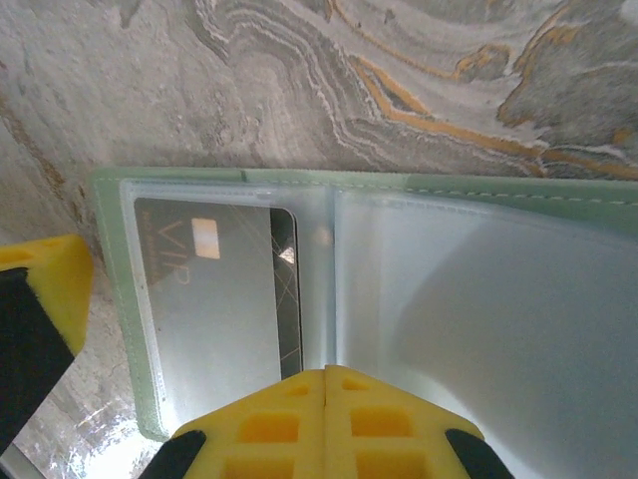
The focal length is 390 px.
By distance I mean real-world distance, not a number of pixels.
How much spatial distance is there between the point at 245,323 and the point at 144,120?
7.1 centimetres

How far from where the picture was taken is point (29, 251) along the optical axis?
122mm

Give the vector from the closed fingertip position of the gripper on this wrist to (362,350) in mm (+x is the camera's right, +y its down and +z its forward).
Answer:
(10, -6, 12)

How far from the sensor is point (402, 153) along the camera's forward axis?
0.087 meters

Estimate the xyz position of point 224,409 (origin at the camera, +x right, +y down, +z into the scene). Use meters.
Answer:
(-0.018, 0.031, 0.072)

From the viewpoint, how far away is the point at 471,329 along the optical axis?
0.089 metres

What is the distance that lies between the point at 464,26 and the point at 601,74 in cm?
2.6

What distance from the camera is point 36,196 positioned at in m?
0.160

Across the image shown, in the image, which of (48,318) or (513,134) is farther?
(48,318)

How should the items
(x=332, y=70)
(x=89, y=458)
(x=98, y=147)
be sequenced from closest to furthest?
1. (x=332, y=70)
2. (x=98, y=147)
3. (x=89, y=458)

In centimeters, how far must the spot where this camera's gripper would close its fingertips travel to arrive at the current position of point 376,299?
2.5

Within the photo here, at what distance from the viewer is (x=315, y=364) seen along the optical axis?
114 millimetres

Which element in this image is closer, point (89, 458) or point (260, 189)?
point (260, 189)

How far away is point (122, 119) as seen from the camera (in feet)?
0.413

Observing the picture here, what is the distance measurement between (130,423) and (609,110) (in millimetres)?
197

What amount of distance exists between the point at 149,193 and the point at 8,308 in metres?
0.050

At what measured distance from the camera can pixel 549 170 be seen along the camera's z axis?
0.075 metres

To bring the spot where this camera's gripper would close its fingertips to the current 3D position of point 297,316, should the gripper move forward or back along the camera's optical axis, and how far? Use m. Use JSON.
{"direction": "forward", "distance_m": 0.019}

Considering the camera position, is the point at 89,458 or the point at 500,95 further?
the point at 89,458

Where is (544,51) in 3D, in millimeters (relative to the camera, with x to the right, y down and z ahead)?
(41, -35, 71)

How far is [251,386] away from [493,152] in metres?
0.101

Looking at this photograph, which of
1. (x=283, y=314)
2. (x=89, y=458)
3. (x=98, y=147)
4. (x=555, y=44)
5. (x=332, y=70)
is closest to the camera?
(x=555, y=44)

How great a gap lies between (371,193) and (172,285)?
79 mm

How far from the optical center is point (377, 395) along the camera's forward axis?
2.97 inches

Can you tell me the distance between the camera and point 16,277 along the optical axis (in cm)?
10.6

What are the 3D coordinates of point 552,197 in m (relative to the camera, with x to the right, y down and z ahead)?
(0.045, -0.008, 0.075)

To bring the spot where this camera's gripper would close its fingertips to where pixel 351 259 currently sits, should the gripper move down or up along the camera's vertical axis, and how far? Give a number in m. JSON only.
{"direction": "up", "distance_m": 0.030}
